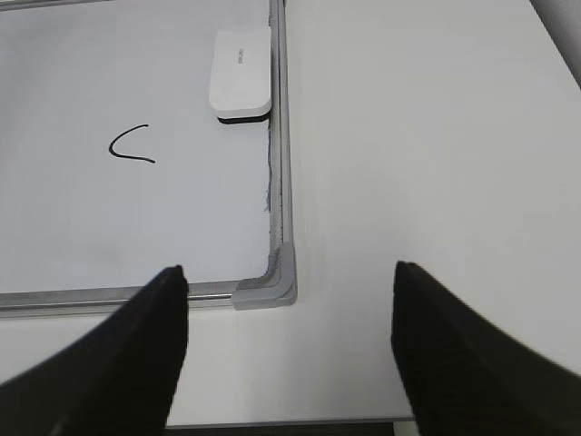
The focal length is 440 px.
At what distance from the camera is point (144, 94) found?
488mm

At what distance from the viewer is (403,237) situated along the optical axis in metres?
0.36

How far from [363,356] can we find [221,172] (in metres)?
0.20

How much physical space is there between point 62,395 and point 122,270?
1.040 ft

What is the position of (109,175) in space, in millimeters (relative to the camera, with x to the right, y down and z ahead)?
(-173, -24, 424)

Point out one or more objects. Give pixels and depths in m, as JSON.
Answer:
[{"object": "board", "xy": [200, 200], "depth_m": 0.398}]

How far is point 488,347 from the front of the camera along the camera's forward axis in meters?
0.08

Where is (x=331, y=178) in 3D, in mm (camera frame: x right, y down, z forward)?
(36, -21, 408)

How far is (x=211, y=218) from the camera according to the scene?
38.6 centimetres

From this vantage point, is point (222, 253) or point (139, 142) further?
point (139, 142)

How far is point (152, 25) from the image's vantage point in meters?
0.56

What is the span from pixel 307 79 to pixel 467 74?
0.17 meters

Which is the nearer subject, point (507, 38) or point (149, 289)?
point (149, 289)

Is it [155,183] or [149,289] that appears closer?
[149,289]

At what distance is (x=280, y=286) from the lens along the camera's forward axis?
334mm

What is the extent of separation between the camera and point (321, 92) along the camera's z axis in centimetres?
47.6

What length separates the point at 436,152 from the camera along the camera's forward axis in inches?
16.30

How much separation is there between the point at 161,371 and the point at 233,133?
358 mm
